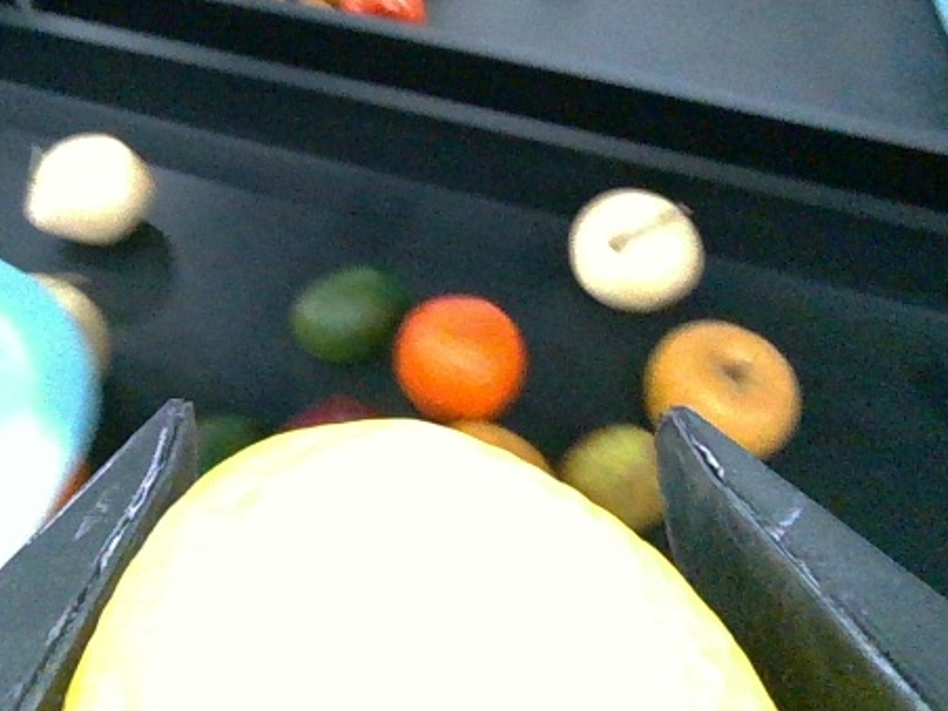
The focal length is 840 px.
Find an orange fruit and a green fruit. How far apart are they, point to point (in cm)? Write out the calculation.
Orange fruit: at (462, 359), depth ≈ 50.6 cm
Green fruit: at (349, 311), depth ≈ 55.6 cm
Gap in the image plane ≈ 7.4 cm
Depth gap = 55.6 - 50.6 = 5.0 cm
Distance = sqrt(gap in the image plane^2 + depth gap^2) = sqrt(7.4^2 + 5.0^2) = 8.9 cm
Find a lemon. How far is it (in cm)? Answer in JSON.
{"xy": [386, 579], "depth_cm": 6.4}
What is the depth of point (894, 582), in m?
0.068
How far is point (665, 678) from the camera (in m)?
0.060
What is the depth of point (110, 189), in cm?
61.4
